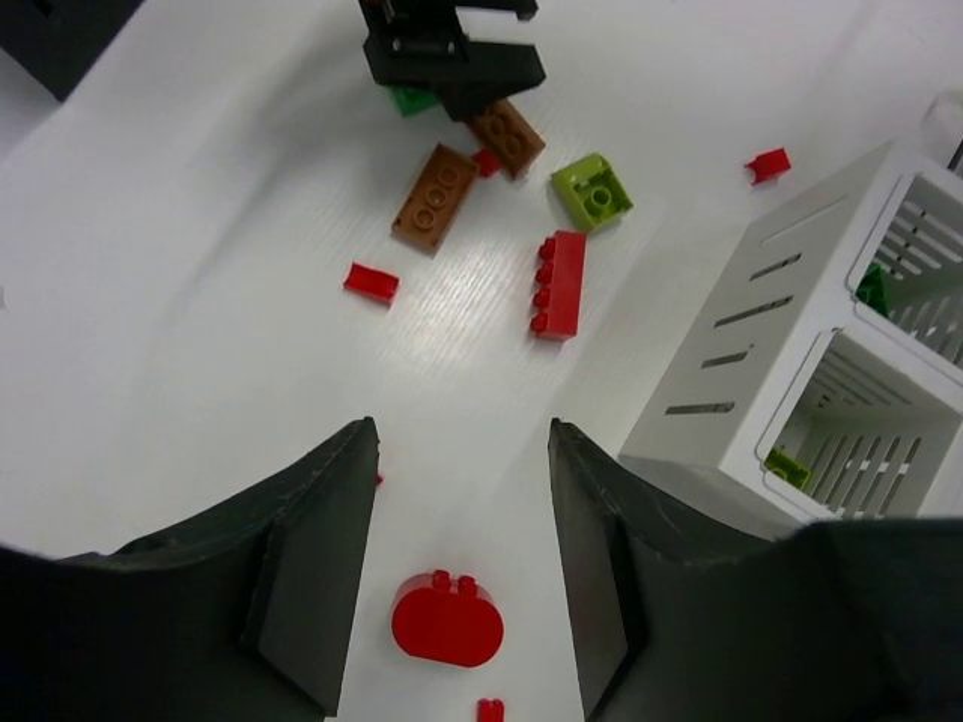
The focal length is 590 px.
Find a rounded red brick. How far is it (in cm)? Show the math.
Pixel: (447, 620)
Opposite edges: (393, 606), (503, 629)
Span in pixels = √((503 - 393)² + (629 - 606)²) = 112 px
Physical span ≈ 6.3 cm
Distance from the camera = focal length × physical span / span in pixels = 590 × 6.3 / 112 = 33.2 cm
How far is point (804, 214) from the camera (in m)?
0.331
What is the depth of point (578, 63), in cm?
40.5
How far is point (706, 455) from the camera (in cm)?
27.1
